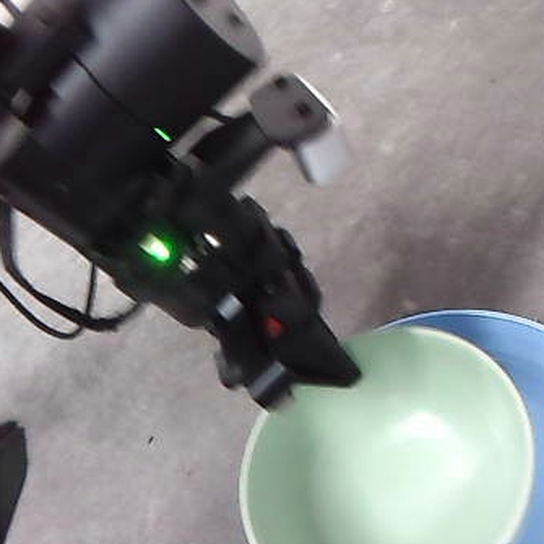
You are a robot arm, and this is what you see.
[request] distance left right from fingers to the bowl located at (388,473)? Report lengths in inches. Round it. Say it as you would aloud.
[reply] Right two inches
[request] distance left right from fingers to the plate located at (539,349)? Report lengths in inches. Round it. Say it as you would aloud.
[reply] Right five inches
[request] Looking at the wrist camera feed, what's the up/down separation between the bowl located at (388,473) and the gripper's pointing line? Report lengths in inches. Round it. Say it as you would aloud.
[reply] Down six inches
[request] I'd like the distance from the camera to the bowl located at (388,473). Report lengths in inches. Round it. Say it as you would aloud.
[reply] Fourteen inches
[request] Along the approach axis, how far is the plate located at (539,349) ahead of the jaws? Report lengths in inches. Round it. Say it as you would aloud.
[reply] Nine inches
